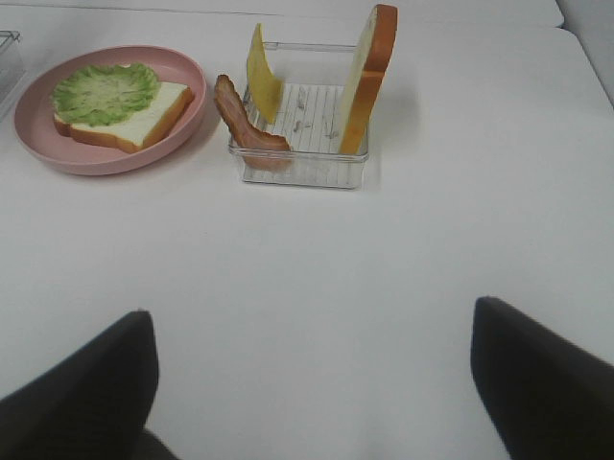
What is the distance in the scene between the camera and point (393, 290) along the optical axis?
404mm

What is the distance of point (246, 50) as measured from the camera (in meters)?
0.64

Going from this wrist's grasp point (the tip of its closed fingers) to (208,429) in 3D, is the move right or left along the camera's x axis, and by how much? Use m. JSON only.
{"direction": "left", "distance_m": 0.068}

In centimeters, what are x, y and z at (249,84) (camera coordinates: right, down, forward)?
(-6.0, -13.5, 50.8)

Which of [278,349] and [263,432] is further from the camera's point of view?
[278,349]

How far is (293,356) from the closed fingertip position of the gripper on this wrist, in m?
0.26

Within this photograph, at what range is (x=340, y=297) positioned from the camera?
401mm

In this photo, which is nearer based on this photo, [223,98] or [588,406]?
[588,406]

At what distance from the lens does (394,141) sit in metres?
0.53

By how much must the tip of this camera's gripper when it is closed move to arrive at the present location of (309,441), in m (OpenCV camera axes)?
(0.002, 0.125, 0.209)

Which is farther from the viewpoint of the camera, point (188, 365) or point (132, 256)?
point (132, 256)

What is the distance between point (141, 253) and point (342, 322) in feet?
0.62

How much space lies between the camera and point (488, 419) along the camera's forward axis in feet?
1.11

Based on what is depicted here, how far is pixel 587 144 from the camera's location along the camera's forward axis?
0.52m

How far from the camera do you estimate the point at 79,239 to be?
0.44 metres

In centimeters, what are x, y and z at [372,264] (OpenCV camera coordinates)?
(5.8, 4.6, 42.2)

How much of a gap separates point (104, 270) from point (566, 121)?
1.664 ft

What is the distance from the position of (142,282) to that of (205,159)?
0.15 m

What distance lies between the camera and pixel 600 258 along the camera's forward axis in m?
0.42

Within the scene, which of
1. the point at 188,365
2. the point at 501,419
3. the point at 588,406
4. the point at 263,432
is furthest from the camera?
the point at 188,365

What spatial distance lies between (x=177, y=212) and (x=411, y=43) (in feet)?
1.29

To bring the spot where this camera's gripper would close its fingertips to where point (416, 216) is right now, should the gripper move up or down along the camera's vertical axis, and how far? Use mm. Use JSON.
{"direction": "up", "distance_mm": 28}

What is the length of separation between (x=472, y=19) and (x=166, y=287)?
559mm

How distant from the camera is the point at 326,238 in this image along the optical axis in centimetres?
44.1

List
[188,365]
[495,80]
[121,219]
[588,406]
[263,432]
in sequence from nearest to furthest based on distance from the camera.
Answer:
[588,406]
[263,432]
[188,365]
[121,219]
[495,80]

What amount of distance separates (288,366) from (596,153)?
0.39m

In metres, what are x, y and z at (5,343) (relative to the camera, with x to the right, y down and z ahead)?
(-0.236, 0.103, 0.379)
